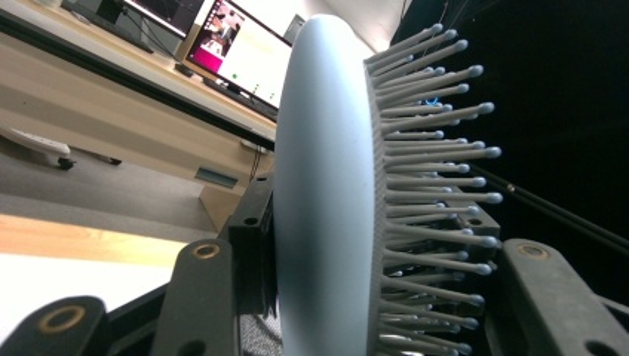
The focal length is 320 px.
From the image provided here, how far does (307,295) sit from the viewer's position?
0.226 ft

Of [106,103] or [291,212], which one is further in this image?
[106,103]

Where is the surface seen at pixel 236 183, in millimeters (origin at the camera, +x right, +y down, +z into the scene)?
(-401, 26, 1645)

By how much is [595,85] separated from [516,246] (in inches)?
53.23

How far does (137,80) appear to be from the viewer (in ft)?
3.02

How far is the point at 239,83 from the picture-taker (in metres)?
1.73

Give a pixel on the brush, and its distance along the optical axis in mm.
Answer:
[327,184], 67 mm

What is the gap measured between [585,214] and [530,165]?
9.06 inches

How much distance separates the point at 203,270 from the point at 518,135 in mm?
1399

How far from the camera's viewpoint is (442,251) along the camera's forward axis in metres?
0.08

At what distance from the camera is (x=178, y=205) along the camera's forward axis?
1929 millimetres

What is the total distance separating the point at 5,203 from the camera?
1208 millimetres

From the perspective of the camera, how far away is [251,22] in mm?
1617

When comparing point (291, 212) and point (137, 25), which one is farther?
point (137, 25)

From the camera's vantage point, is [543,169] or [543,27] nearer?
[543,169]

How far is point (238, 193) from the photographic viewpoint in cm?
168.2

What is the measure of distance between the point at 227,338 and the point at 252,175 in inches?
64.69

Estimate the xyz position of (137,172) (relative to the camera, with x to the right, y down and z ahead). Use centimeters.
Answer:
(-111.6, -3.3, 201.0)
